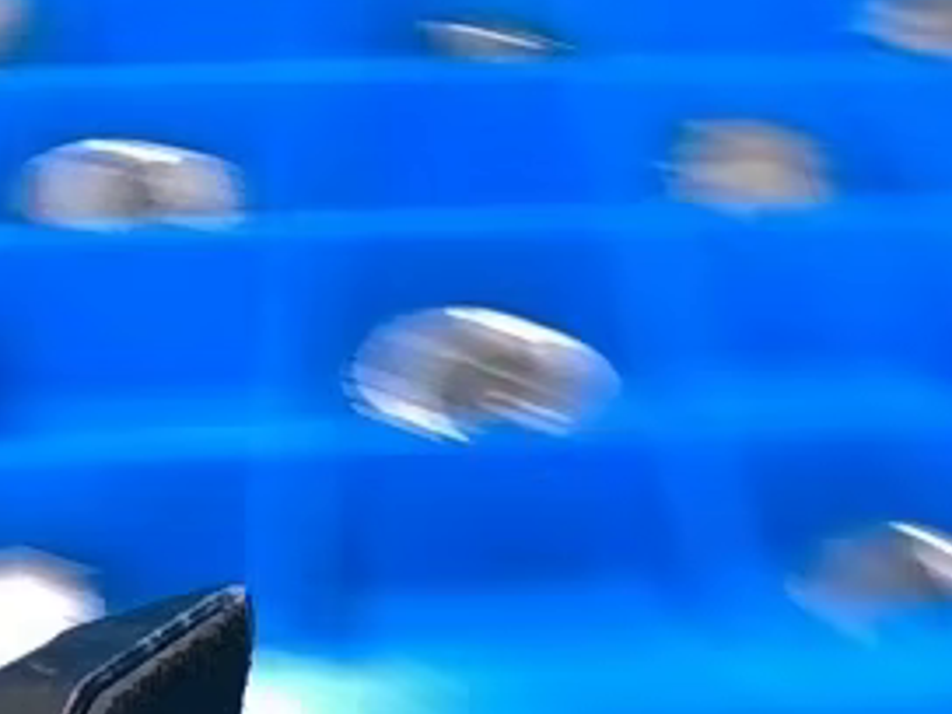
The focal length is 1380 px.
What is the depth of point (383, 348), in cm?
22.1
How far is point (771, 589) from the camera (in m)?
0.193
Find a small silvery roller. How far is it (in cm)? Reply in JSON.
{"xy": [446, 376], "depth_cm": 20.9}
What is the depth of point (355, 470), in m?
0.191
